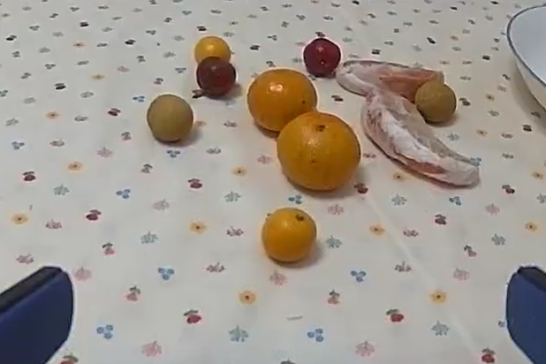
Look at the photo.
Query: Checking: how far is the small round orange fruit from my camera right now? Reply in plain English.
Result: Looks like 29.6 centimeters.
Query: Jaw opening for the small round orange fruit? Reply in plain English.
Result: About 2.6 centimeters across.
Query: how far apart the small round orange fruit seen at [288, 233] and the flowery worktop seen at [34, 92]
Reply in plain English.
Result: 19.9 centimeters or so.
